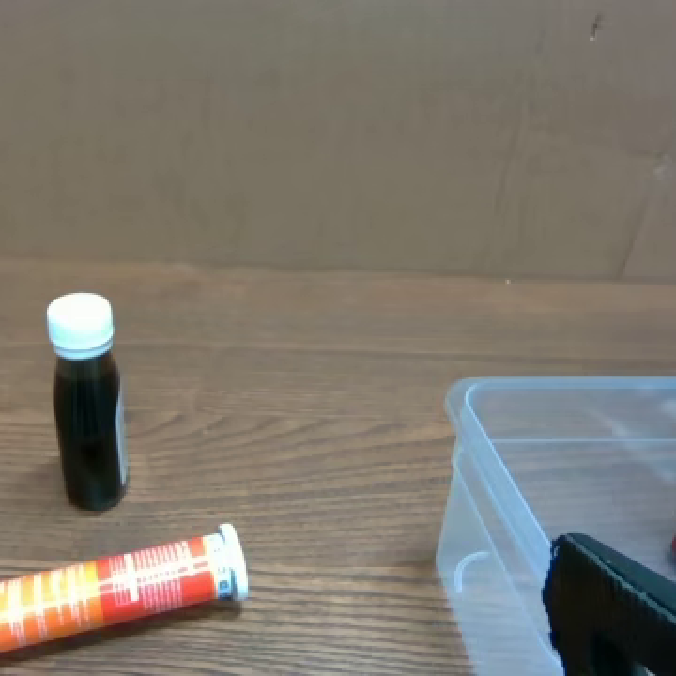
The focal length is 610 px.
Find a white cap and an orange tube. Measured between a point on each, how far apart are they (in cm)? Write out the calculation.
White cap: pixel (77, 310), depth ~ 28.5 cm
Orange tube: pixel (32, 609), depth ~ 24.6 cm
Gap in the image plane ~ 12.3 cm
Depth gap = 28.5 - 24.6 = 3.9 cm
Total distance = sqrt(gap in the image plane**2 + depth gap**2) = sqrt(12.3**2 + 3.9**2) = 12.9 cm
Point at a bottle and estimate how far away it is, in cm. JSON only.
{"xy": [87, 395], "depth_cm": 29.1}
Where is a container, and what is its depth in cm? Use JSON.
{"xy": [586, 457], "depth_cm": 28.2}
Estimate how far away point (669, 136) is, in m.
0.554
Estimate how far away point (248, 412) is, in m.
0.409
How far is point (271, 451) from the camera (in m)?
0.375
